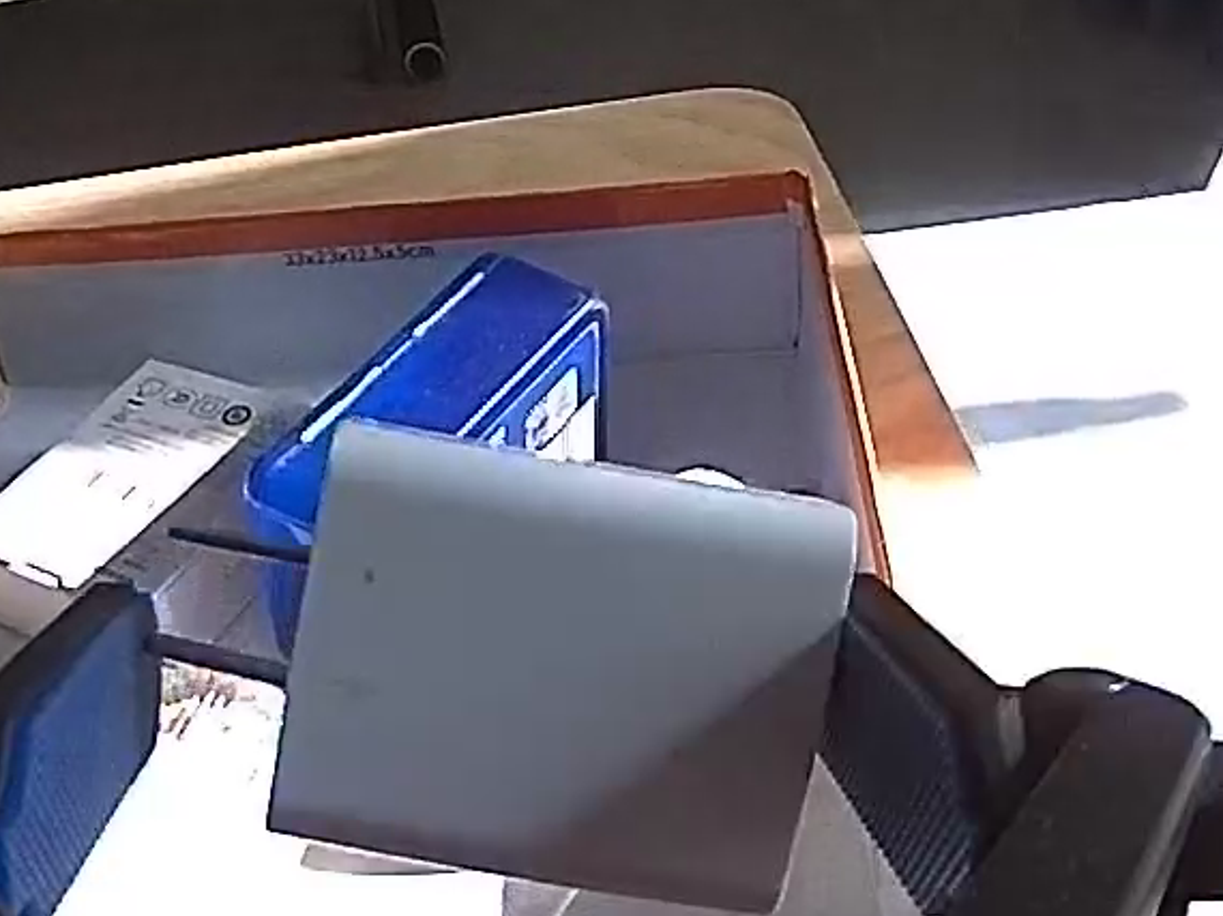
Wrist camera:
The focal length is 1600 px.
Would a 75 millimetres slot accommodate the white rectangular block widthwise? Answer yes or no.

yes

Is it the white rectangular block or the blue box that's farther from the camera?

the blue box

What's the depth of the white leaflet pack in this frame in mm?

344 millimetres

